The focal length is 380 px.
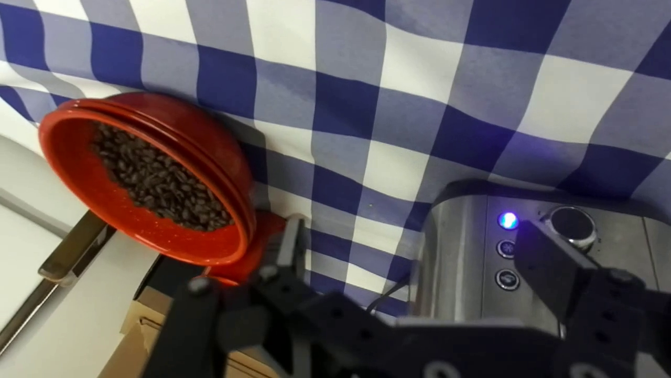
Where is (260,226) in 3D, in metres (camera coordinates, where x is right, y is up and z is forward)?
(-0.069, -0.032, 0.352)

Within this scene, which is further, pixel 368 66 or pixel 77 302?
pixel 77 302

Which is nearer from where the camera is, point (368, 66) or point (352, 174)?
point (368, 66)

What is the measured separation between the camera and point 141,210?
347 mm

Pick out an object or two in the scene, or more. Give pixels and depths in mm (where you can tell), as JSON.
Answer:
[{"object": "button", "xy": [507, 220], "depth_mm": 220}, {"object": "dark cord", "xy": [388, 295]}, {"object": "round knob", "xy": [572, 226], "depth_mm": 201}]

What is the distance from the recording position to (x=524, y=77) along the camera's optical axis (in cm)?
19.3

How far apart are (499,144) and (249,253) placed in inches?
8.62

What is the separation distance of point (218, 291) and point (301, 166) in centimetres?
20.2

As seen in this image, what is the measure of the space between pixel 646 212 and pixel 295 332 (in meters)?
0.23

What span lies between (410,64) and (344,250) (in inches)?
8.42

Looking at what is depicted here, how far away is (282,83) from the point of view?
246 mm

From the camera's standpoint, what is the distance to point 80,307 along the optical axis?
3.034 feet

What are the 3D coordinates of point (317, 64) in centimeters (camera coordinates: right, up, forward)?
(-1.1, 7.4, 22.7)

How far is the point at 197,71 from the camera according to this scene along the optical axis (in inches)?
10.02

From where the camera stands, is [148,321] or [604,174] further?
[148,321]

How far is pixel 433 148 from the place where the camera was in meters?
0.24

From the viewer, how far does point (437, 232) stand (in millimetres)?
241

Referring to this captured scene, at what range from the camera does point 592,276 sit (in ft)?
0.38
